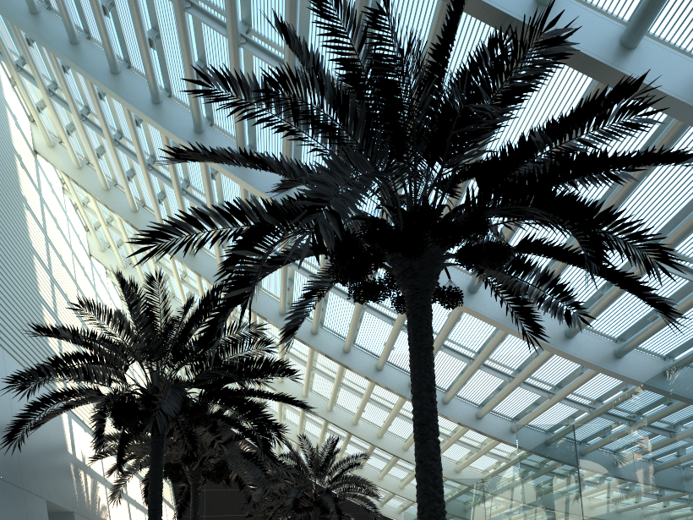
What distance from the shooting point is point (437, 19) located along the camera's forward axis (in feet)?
28.9

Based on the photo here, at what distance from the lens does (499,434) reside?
18.4 metres

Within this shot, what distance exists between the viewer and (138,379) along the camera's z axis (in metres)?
31.3

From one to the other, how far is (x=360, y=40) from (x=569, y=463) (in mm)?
4171

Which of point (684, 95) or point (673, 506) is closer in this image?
point (673, 506)

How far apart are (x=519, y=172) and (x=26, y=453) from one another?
33.0ft

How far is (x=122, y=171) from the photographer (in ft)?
60.5

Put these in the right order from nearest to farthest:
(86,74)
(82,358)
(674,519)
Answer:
(674,519) → (82,358) → (86,74)

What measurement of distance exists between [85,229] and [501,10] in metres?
21.5

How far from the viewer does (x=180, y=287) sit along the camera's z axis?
75.5 feet

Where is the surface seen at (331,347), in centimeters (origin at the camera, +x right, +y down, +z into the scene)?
(-38, 225, 1897)

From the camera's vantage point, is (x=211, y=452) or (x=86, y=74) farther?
(x=211, y=452)

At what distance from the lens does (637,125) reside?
7.03 metres

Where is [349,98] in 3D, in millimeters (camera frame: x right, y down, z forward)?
(29, -1296, 6417)

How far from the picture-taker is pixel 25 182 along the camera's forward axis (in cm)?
1845

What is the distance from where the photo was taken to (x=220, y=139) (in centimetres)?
1413

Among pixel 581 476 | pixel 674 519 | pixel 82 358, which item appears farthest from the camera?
pixel 82 358

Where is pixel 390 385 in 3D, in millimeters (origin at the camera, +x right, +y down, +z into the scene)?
(1137, 3203, 18677)

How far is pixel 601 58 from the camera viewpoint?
25.4 ft

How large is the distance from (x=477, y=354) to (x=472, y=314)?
3.16 metres

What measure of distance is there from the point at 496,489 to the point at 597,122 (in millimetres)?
3985

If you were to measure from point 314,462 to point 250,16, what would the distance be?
1620 centimetres

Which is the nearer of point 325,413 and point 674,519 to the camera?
point 674,519
